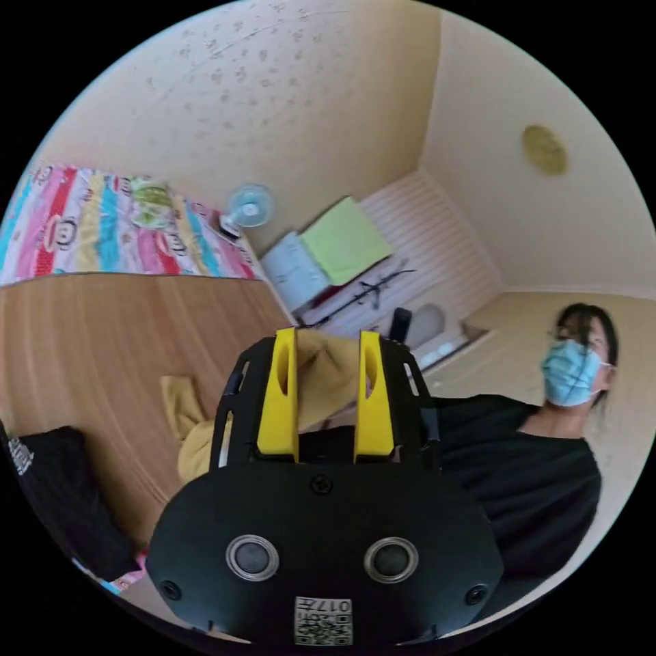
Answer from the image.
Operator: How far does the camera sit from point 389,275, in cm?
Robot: 270.0 cm.
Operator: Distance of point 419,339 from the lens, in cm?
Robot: 277.5 cm.
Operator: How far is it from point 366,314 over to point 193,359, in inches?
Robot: 96.7 in.
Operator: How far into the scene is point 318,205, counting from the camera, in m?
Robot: 2.287 m.
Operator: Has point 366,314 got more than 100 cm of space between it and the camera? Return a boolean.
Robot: True
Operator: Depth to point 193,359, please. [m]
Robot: 0.718 m.
